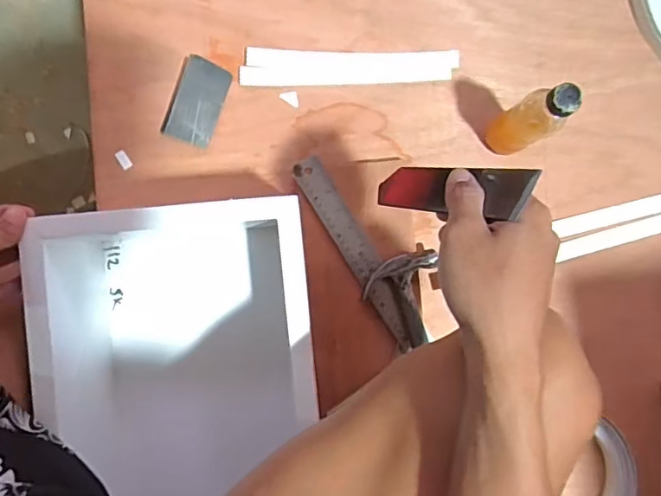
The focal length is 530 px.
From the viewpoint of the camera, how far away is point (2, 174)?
3.676 ft

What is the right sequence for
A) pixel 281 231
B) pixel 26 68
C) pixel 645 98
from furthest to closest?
pixel 26 68 > pixel 645 98 > pixel 281 231

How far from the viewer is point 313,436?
15.25 inches

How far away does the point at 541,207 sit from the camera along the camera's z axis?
32.6 cm

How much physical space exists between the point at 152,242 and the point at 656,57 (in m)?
0.71

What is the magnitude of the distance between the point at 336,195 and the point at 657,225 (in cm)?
43.2

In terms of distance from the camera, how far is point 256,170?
665 mm

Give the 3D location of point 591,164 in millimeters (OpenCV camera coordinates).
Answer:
(360, -115, 699)

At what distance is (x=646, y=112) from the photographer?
697mm

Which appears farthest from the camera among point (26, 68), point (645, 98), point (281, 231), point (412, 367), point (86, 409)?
point (26, 68)

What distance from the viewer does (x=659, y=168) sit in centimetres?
68.6

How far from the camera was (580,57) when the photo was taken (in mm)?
684

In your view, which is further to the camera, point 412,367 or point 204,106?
point 204,106

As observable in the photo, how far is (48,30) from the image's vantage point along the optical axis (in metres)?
1.16

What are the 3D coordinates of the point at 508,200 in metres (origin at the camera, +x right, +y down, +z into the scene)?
(0.116, -0.031, 0.332)

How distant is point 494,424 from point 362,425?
0.11m

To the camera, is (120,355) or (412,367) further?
(120,355)

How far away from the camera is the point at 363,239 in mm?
648

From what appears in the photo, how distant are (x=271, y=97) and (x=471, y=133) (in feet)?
0.86

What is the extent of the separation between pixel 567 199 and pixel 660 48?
0.24 meters

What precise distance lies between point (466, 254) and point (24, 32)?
120.5 cm

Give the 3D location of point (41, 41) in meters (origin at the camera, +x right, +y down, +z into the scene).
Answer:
(-0.610, -0.439, 1.157)

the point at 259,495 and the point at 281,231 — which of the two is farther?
the point at 281,231
